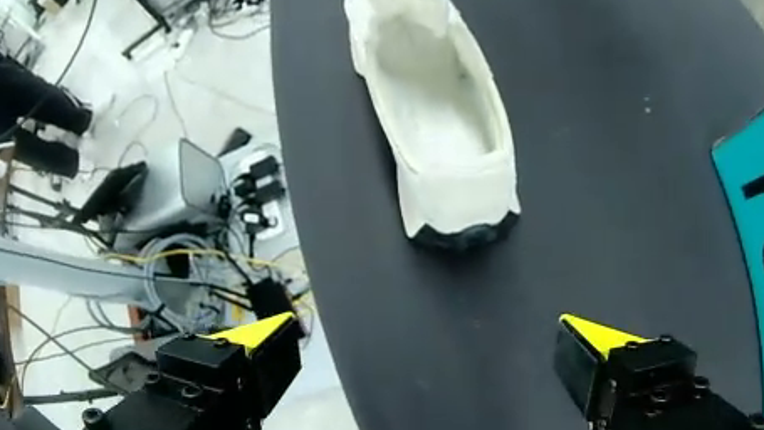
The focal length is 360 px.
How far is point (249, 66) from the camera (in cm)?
129.3
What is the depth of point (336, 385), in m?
0.86
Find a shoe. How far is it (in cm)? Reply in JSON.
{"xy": [435, 110], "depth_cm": 27.5}
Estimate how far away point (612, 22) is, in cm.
33.4
